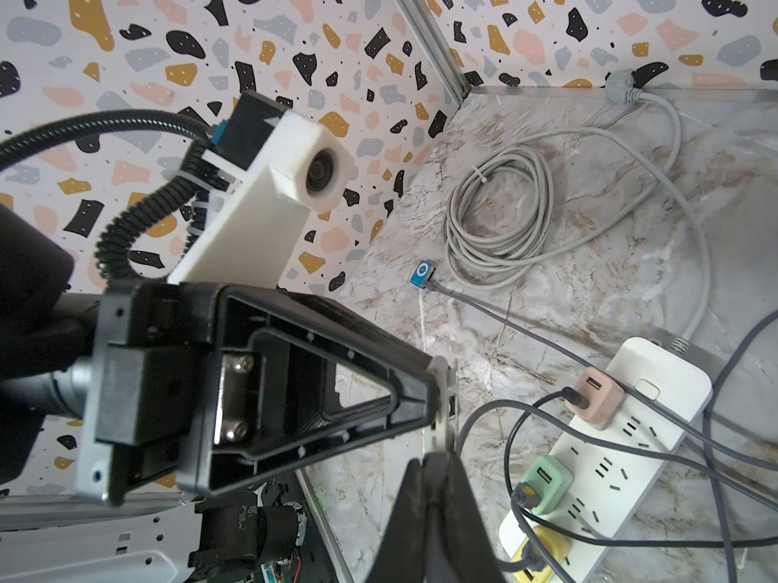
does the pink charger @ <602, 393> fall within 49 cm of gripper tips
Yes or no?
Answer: yes
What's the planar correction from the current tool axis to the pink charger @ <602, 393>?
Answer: 13.7 cm to the right and 10.5 cm down
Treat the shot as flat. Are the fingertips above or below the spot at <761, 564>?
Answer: above
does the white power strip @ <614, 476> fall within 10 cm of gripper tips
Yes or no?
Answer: no
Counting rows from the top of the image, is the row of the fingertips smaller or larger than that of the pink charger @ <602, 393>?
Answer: larger
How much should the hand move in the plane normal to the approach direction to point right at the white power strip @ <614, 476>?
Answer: 15.4 cm to the right and 17.3 cm down
